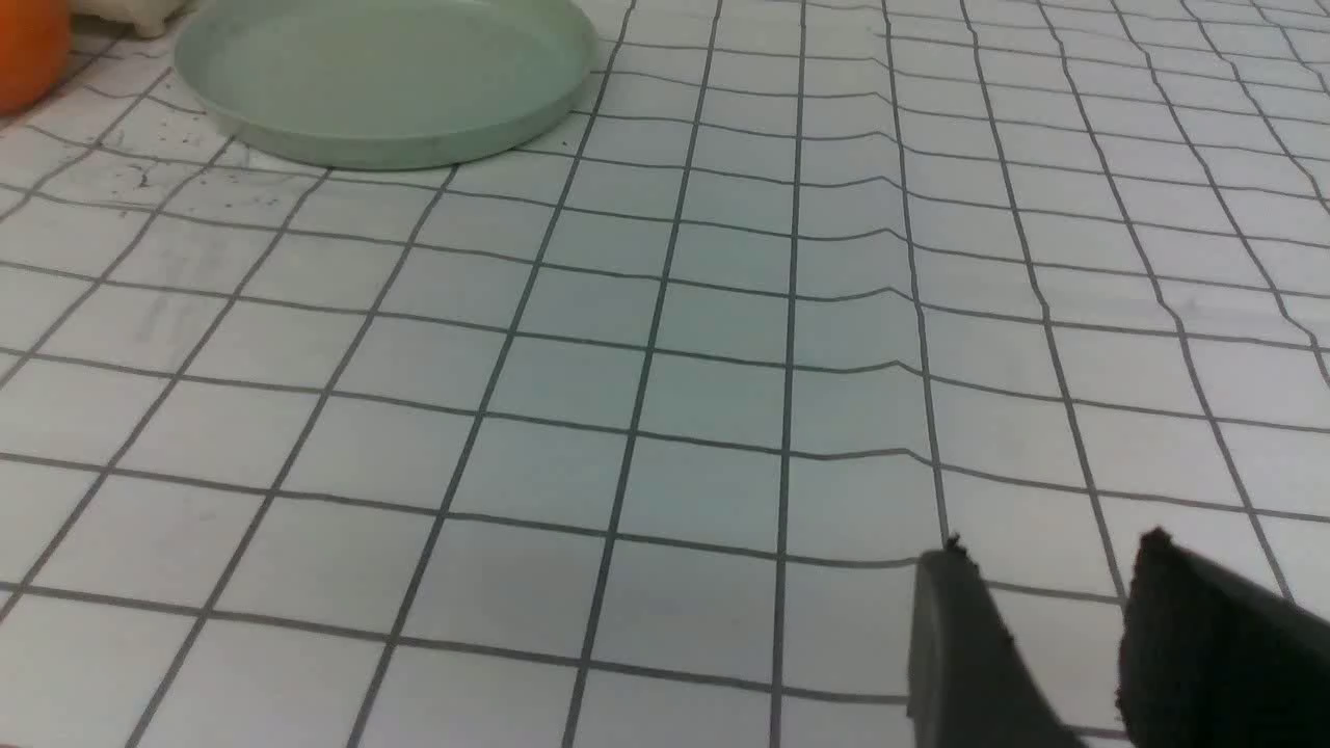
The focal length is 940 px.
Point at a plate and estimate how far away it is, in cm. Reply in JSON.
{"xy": [357, 84], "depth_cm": 43.3}
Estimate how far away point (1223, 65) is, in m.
0.509
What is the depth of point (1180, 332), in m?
0.342
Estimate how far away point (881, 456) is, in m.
0.290
